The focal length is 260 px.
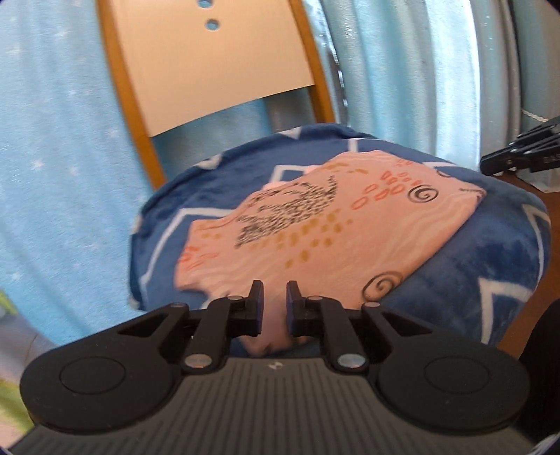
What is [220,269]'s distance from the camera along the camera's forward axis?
22.4cm

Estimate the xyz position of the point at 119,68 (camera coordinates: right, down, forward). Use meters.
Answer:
(-0.248, -0.247, 0.302)

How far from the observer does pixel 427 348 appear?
5.8 centimetres

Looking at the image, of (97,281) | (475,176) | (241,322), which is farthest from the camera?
(97,281)

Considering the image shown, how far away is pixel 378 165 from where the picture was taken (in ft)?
0.981

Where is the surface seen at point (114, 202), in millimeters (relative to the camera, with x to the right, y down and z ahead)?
(-279, -38, 386)

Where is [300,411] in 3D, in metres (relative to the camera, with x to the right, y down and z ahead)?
(0.005, 0.039, 0.044)

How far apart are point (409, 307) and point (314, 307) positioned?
0.100 m

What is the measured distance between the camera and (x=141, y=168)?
0.401 m

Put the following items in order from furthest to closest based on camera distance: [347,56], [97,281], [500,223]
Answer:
1. [347,56]
2. [97,281]
3. [500,223]

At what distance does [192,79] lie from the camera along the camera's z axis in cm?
37.5

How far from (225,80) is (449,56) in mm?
673

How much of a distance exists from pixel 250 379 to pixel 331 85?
60.3 cm

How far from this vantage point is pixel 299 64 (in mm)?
446

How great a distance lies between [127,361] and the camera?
0.053 metres

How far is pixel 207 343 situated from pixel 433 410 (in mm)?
62

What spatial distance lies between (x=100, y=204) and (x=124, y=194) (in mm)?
47

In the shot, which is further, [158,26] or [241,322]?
[158,26]

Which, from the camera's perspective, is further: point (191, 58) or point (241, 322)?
point (191, 58)

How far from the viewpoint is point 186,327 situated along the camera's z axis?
83 millimetres

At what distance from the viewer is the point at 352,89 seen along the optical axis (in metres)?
0.510

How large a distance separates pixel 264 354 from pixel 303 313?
0.225 ft

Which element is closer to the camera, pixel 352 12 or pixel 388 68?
pixel 352 12
